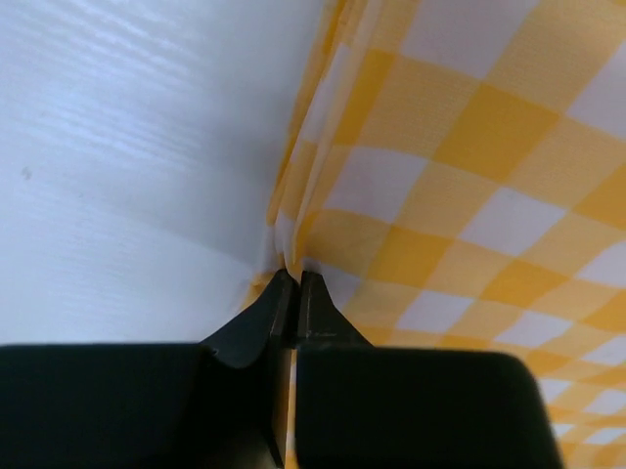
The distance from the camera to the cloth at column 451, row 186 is 12.3cm.
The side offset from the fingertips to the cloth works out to 5.0cm right.
